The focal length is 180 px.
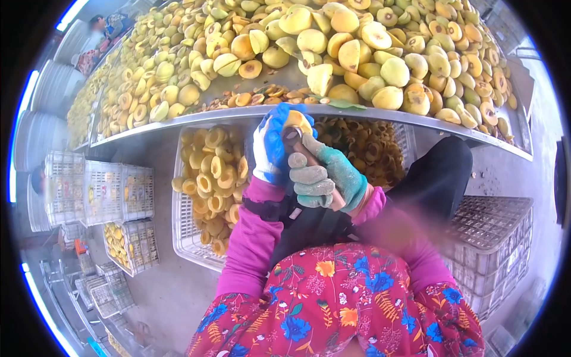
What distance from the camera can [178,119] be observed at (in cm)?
40.0

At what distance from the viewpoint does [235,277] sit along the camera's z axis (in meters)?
0.270

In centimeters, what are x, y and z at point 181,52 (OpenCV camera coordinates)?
(-38.1, -45.0, 43.0)

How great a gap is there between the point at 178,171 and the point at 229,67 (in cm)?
44.3

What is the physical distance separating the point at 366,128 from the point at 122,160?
5.622 ft

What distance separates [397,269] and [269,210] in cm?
21.6

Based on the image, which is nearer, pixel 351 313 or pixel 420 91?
pixel 351 313

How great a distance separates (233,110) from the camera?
362mm

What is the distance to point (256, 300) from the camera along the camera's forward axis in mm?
231

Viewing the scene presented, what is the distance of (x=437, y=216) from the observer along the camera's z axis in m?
0.289

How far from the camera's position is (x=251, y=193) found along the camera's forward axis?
0.286 m

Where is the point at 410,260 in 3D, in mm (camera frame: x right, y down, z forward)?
(203, 133, 240)

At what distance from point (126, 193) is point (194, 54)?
0.865 metres

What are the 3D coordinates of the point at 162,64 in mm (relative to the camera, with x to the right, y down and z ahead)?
(-454, -417, 424)

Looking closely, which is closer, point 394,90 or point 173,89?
point 394,90

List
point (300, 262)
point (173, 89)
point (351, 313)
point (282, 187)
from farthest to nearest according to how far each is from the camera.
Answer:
point (173, 89)
point (282, 187)
point (300, 262)
point (351, 313)

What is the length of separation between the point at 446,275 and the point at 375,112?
0.317 m

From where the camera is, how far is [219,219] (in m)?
0.651

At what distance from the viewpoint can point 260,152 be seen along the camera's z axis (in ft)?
0.870

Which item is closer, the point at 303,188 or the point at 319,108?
the point at 303,188

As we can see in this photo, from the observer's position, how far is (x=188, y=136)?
62.3 centimetres

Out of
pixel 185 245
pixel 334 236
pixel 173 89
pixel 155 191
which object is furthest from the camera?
pixel 155 191

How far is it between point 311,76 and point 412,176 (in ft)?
1.034
